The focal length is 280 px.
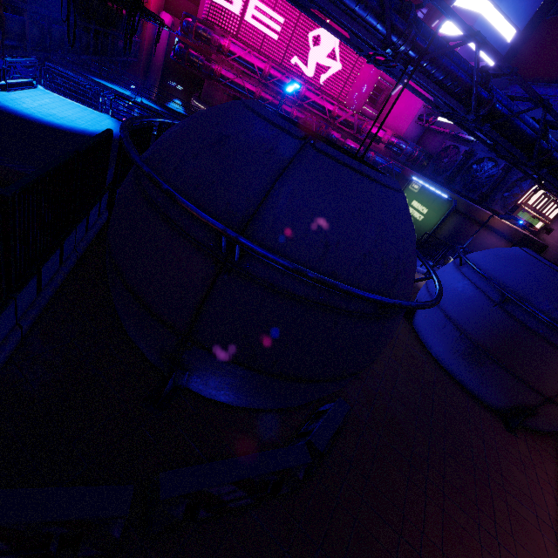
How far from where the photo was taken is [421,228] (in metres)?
29.0

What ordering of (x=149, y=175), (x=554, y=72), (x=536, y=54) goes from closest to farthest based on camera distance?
(x=149, y=175), (x=554, y=72), (x=536, y=54)

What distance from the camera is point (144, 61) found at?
3984 cm

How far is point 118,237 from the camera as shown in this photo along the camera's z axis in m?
5.06

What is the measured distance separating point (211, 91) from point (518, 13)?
120ft

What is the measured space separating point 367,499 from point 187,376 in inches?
174

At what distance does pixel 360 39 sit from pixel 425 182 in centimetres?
2231

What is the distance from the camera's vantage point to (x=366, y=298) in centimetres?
401

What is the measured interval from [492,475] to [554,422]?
4.23 meters

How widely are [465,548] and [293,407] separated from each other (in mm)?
4400

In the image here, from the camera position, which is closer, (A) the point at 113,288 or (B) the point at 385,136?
(A) the point at 113,288

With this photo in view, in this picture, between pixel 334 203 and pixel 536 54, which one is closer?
pixel 334 203

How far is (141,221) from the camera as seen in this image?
15.3 ft

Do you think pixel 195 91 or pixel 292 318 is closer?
pixel 292 318

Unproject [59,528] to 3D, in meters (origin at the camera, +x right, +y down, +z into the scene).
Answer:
(-2.48, 2.83, 3.16)

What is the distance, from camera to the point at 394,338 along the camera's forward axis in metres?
11.4

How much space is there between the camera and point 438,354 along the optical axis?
450 inches

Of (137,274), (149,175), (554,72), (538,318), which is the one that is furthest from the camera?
(554,72)

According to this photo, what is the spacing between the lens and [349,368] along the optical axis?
5387mm

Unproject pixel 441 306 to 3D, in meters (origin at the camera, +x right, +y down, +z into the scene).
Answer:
(6.69, 1.13, 11.48)

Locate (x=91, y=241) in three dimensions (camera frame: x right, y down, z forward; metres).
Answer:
(-5.35, -1.08, 7.98)

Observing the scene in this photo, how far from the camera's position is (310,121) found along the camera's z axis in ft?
119

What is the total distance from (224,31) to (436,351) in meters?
40.6
